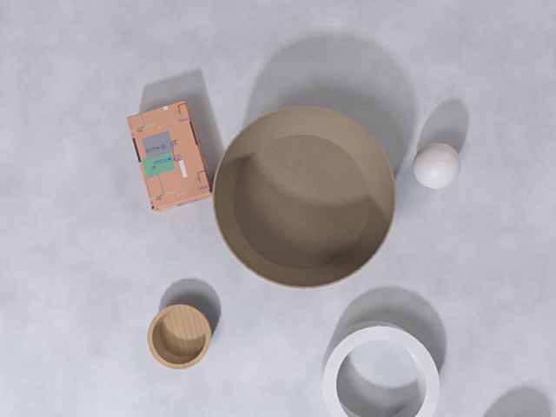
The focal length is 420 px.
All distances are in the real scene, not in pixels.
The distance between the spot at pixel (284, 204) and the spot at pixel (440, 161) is 13.9 centimeters.
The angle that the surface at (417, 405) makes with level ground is 89 degrees.
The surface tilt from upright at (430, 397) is 89 degrees.
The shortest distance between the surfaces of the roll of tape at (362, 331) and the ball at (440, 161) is 12.6 centimeters.
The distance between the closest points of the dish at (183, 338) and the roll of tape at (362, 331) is 10.1 centimeters.
